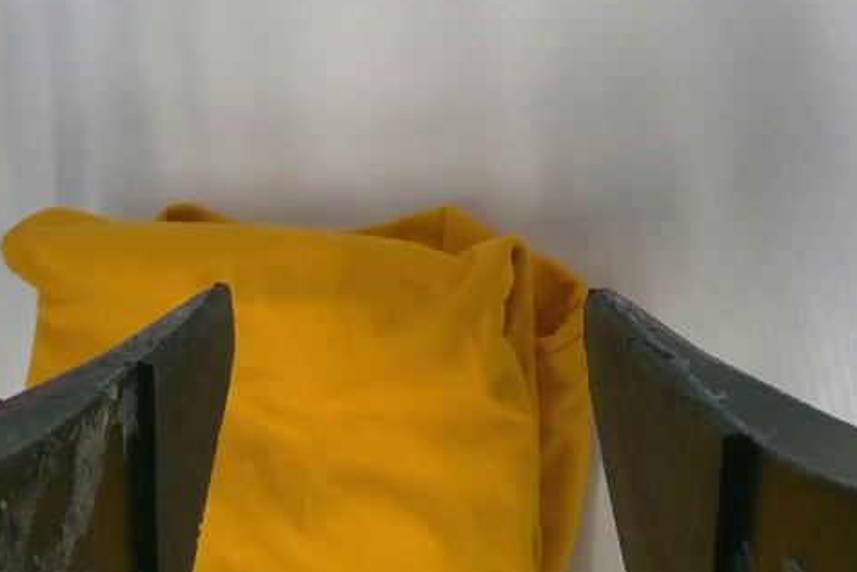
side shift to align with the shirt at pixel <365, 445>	15 mm left.
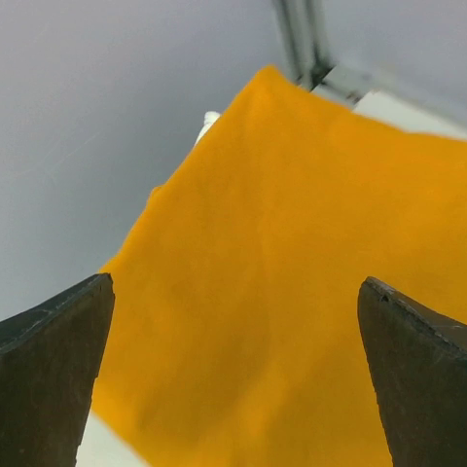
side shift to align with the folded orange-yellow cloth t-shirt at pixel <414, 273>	100 mm right.
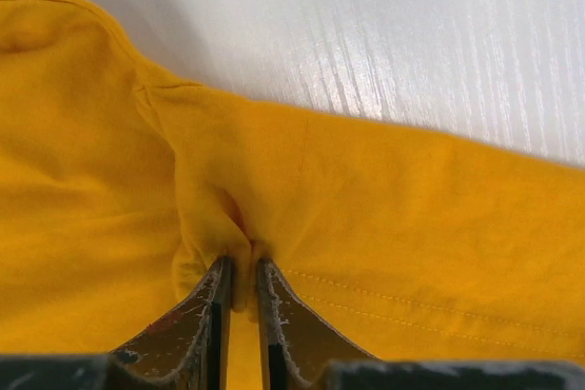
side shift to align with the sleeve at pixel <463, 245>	74 mm right.
